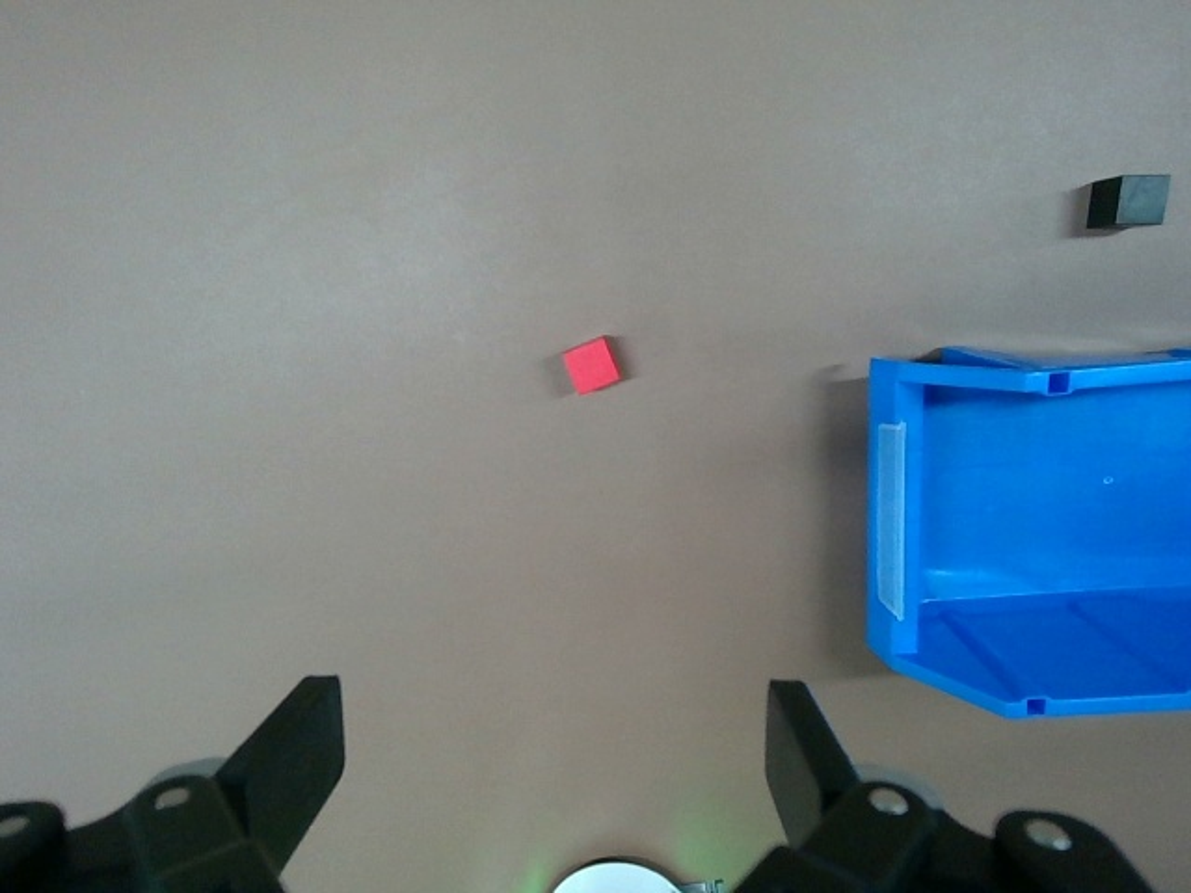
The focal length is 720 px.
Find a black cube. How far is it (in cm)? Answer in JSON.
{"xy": [1128, 201], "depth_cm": 51.4}
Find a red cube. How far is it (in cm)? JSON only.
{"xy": [590, 367], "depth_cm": 56.6}
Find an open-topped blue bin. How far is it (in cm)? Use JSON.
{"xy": [894, 559], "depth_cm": 55.3}
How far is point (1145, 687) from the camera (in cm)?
49.8
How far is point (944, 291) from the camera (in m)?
0.566
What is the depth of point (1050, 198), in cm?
54.6
